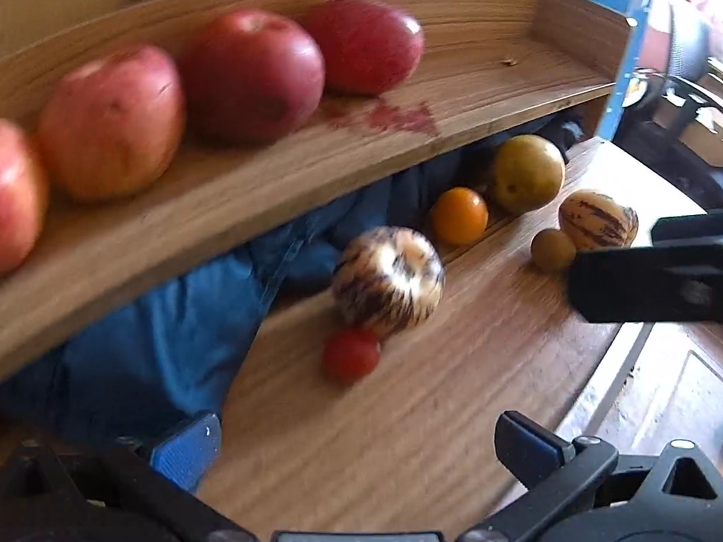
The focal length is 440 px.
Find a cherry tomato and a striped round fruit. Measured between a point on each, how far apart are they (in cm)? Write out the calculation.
Cherry tomato: at (350, 353), depth ≈ 19.0 cm
Striped round fruit: at (388, 278), depth ≈ 18.0 cm
Offset across the image ≈ 3.6 cm
Depth offset = 19.0 - 18.0 = 1.0 cm
Straight-line distance = √(offset across the image² + depth offset²) = √(3.6² + 1.0²) = 3.7 cm
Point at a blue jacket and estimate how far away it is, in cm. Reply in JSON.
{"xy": [166, 337], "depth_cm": 15.4}
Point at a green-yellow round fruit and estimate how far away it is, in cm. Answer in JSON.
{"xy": [528, 173], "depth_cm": 25.0}
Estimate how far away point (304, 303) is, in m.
0.223
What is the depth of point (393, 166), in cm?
20.4
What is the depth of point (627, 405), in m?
0.196
